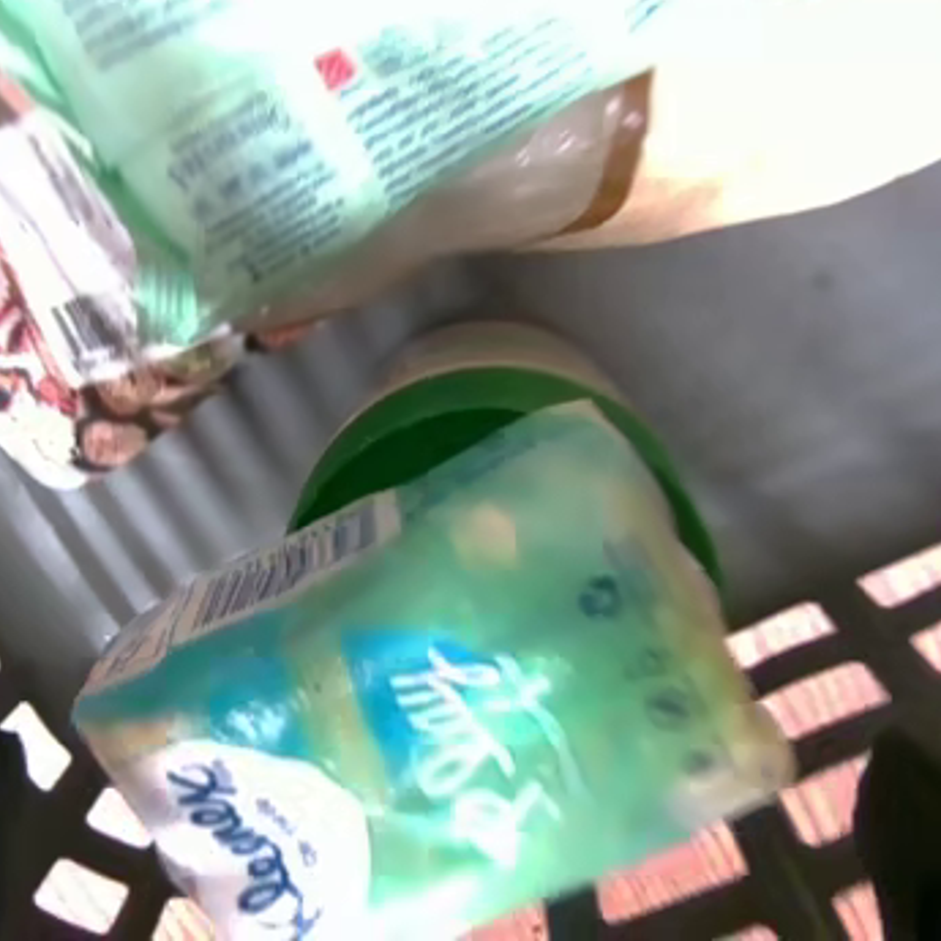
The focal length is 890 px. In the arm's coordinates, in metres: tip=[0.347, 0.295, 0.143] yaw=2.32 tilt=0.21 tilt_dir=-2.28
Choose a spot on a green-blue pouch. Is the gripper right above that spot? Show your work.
Green-blue pouch: at (429, 696)
Going straight down, the gripper lands at: (424, 734)
Error right in the picture ≈ 0.001 m
Error up in the picture ≈ 0.005 m
Picture right, in the arm's axes = (cos(yaw), sin(yaw)) = (cos(2.32), sin(2.32)) = (-0.681, 0.732)
Picture up, in the arm's axes = (-sin(yaw), cos(yaw)) = (-0.732, -0.681)
Move = error right × picture right + error up × picture up = 0.001 × (-0.681, 0.732) + 0.005 × (-0.732, -0.681) = (-0.004, -0.003) m
Goal = tip + move = (0.347, 0.295) + (-0.004, -0.003) = (0.343, 0.292) m
Length of the move = √((-0.004)² + (-0.003)²) = 0.005 m
Lined up (within 0.02 m)? 0.005 < 0.02, so yes
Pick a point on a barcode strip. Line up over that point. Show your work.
Barcode strip: at (249, 593)
Going straight down, the gripper lands at: (424, 734)
Error right in the picture ≈ -0.023 m
Error up in the picture ≈ 0.012 m
Picture right, in the arm's axes = (cos(yaw), sin(yaw)) = (cos(2.32), sin(2.32)) = (-0.681, 0.732)
Picture up, in the arm's axes = (-sin(yaw), cos(yaw)) = (-0.732, -0.681)
Move = error right × picture right + error up × picture up = -0.023 × (-0.681, 0.732) + 0.012 × (-0.732, -0.681) = (0.007, -0.025) m
Goal = tip + move = (0.347, 0.295) + (0.007, -0.025) = (0.354, 0.270) m
Length of the move = √(0.007² + (-0.025)²) = 0.026 m
Lined up to begin with (within 0.02 m)? 0.026 ≥ 0.02, so no
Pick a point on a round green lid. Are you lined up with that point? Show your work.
Round green lid: at (429, 426)
Going straight down, the gripper lands at: (424, 734)
Error right in the picture ≈ -0.001 m
Error up in the picture ≈ 0.030 m
Picture right, in the arm's axes = (cos(yaw), sin(yaw)) = (cos(2.32), sin(2.32)) = (-0.681, 0.732)
Picture up, in the arm's axes = (-sin(yaw), cos(yaw)) = (-0.732, -0.681)
Move = error right × picture right + error up × picture up = -0.001 × (-0.681, 0.732) + 0.030 × (-0.732, -0.681) = (-0.021, -0.021) m
Goal = tip + move = (0.347, 0.295) + (-0.021, -0.021) = (0.326, 0.274) m
Length of the move = √((-0.021)² + (-0.021)²) = 0.030 m
Lined up (within 0.02 m)? 0.030 ≥ 0.02, so no
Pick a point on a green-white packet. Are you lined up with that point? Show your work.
Green-white packet: at (293, 124)
Going straight down, the gripper lands at: (424, 734)
Error right in the picture ≈ -0.022 m
Error up in the picture ≈ 0.071 m
Picture right, in the arm's axes = (cos(yaw), sin(yaw)) = (cos(2.32), sin(2.32)) = (-0.681, 0.732)
Picture up, in the arm's axes = (-sin(yaw), cos(yaw)) = (-0.732, -0.681)
Move = error right × picture right + error up × picture up = -0.022 × (-0.681, 0.732) + 0.071 × (-0.732, -0.681) = (-0.037, -0.064) m
Goal = tip + move = (0.347, 0.295) + (-0.037, -0.064) = (0.310, 0.231) m
Length of the move = √((-0.037)² + (-0.064)²) = 0.074 m
Lined up (within 0.02 m)? 0.074 ≥ 0.02, so no
